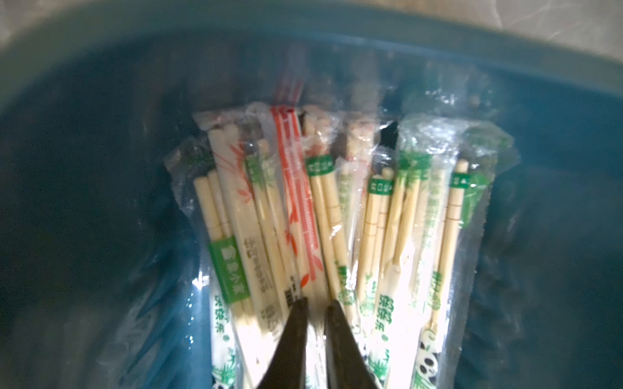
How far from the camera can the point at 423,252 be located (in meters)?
0.095

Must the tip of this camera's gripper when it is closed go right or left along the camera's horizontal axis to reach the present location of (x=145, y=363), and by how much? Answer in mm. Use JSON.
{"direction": "left", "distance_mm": 67}

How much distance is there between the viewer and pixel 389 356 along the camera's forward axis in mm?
99

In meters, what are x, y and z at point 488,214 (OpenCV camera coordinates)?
(0.086, 0.011, 0.106)

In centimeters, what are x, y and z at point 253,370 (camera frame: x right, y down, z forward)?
(-2.5, 7.3, 9.4)

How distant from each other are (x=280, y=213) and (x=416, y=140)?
63 millimetres

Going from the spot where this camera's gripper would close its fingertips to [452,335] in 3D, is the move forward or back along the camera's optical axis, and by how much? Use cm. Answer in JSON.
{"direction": "forward", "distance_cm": 1.8}

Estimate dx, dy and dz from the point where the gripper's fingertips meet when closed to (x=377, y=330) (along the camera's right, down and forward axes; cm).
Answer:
(2.9, 0.9, 0.2)

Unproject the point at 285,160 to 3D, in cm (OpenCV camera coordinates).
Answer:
(-1.1, -1.1, 8.7)

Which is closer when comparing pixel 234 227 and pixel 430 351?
pixel 234 227

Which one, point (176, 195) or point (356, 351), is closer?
point (356, 351)

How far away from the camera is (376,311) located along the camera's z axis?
0.097 metres

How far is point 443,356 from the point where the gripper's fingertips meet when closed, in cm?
7.5

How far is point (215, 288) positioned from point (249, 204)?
3.9 cm

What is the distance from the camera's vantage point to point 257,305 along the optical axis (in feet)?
0.288

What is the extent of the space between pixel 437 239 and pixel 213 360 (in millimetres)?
113

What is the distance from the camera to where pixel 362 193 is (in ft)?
0.304

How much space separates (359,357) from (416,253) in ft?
0.159

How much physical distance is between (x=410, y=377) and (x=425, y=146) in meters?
0.104

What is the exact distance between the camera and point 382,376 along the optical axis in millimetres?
101

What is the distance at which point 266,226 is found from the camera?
8.7cm

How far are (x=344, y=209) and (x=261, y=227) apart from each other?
3.5 cm

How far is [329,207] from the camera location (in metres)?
0.088

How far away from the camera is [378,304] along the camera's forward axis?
0.097m
